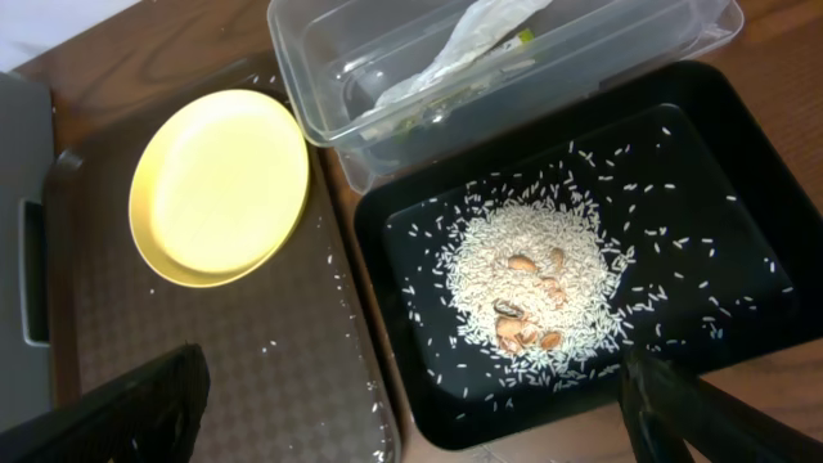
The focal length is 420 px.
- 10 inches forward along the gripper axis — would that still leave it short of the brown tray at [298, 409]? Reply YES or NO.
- NO
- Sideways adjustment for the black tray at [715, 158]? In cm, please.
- 21.6 centimeters right
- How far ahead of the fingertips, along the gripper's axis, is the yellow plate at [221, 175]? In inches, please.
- about 11.9 inches
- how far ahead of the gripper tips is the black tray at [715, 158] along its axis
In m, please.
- about 0.217 meters
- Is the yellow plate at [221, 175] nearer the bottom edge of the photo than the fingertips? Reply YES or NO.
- NO
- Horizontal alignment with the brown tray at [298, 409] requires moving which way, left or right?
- left
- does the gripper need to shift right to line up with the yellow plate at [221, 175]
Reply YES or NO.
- NO
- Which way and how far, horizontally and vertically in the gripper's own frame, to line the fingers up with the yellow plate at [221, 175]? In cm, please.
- 17.7 centimeters left, 4.5 centimeters down
